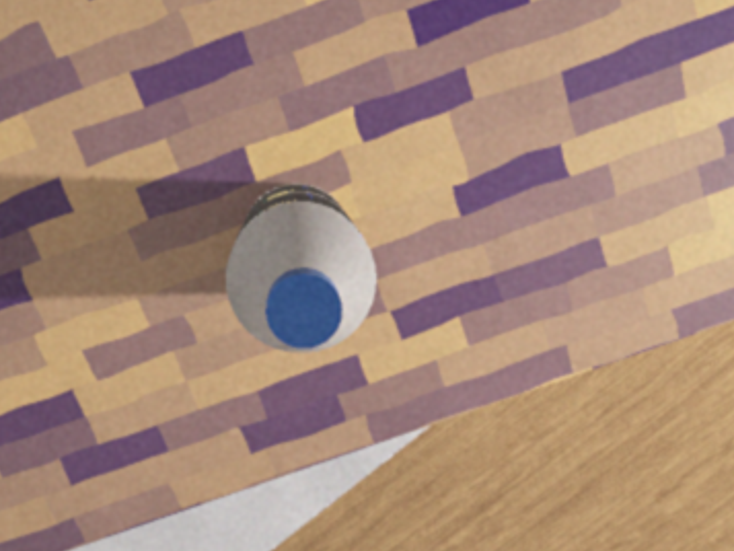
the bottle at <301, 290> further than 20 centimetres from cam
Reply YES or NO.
YES
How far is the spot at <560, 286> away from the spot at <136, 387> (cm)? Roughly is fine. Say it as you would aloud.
twenty-nine centimetres
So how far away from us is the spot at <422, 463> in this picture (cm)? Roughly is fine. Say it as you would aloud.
one hundred thirty-two centimetres
